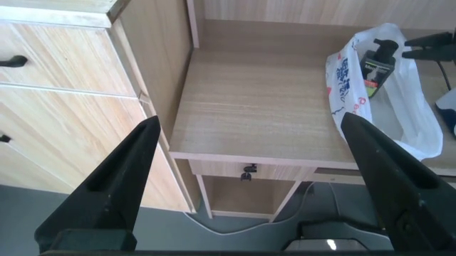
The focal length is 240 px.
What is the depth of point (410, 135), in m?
0.455
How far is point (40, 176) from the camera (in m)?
0.877
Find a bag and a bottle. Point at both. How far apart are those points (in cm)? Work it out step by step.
Bag: at (396, 110), depth ≈ 50.4 cm
Bottle: at (379, 60), depth ≈ 47.9 cm
Gap across the image ≈ 11.3 cm
Depth gap = 50.4 − 47.9 = 2.5 cm
Straight-line distance = √(gap across the image² + depth gap²) = √(11.3² + 2.5²) = 11.6 cm
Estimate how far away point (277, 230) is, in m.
1.062
